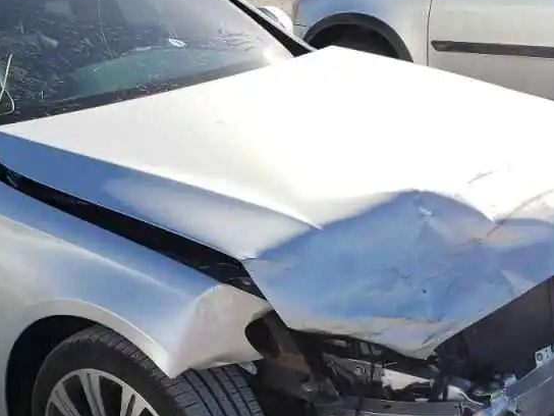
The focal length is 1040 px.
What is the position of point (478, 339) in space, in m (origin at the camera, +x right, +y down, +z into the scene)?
(0.49, 0.32, 2.59)

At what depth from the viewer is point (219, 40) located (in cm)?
394

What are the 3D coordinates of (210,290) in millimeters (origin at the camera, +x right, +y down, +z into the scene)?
(-158, 194, 2454)

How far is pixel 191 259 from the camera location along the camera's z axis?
256 centimetres

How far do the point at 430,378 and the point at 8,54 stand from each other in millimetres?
1777

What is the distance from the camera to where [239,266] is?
8.32ft

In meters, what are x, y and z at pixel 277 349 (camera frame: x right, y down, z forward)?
(0.00, 0.36, 2.67)

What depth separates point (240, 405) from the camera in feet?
8.43

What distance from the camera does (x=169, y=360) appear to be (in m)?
2.44

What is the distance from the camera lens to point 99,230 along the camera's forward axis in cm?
268

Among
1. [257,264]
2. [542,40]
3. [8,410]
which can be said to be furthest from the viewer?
[542,40]

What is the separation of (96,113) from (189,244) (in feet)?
2.61

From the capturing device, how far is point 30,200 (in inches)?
112

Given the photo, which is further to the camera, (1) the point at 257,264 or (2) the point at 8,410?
(2) the point at 8,410

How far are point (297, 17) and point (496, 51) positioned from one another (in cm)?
141

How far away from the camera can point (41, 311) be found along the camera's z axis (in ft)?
9.02

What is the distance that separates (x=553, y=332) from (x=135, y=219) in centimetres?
113

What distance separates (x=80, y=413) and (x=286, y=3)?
12.7 meters

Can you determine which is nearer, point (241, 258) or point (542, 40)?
point (241, 258)

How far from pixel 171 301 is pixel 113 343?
9.8 inches

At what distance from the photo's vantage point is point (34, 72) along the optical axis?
337 cm

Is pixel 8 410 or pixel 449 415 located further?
pixel 8 410

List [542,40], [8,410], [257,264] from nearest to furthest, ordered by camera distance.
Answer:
1. [257,264]
2. [8,410]
3. [542,40]
